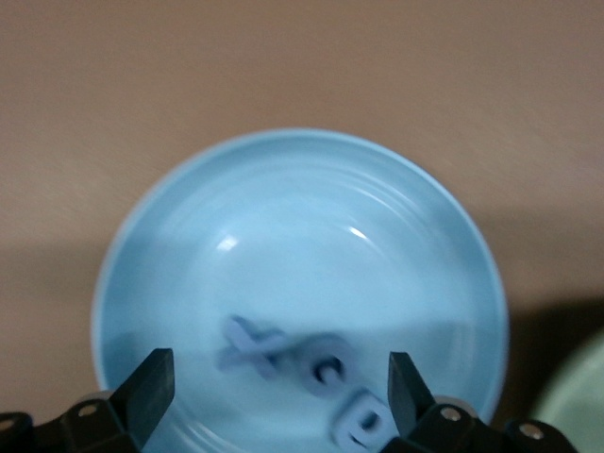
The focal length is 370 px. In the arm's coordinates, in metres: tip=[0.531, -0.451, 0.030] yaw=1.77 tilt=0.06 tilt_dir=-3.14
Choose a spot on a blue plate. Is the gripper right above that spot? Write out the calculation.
Blue plate: at (307, 233)
Where the gripper would land: (284, 346)
Gap right in the picture ≈ 0.013 m
Gap up in the picture ≈ 0.060 m
Picture right, in the arm's axes = (cos(yaw), sin(yaw)) = (cos(1.77), sin(1.77)) = (-0.198, 0.980)
Picture up, in the arm's axes = (-sin(yaw), cos(yaw)) = (-0.980, -0.198)
Move = gap right × picture right + gap up × picture up = 0.013 × (-0.198, 0.980) + 0.060 × (-0.980, -0.198) = (-0.061, 0.001) m
New position = tip + move = (0.531, -0.451) + (-0.061, 0.001) = (0.470, -0.450) m
Distance to move = √((-0.061)² + 0.001²) = 0.061 m
Lined up (within 0.02 m)? 0.061 ≥ 0.02, so no
